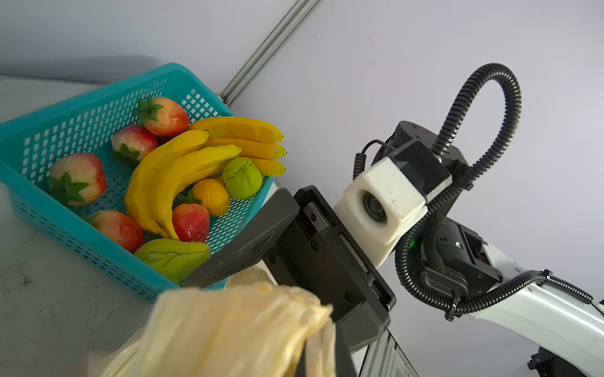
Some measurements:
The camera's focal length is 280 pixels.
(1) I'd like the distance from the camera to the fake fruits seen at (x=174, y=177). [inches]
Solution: 17.4in or so.
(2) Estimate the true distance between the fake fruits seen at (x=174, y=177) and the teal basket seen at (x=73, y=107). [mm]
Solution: That's roughly 137mm.
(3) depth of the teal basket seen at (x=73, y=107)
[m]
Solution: Its depth is about 0.354m.
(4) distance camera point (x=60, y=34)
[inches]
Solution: Somewhere near 17.3in.
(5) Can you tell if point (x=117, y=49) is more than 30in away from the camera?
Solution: no
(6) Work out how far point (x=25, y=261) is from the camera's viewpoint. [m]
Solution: Depth: 0.341m.
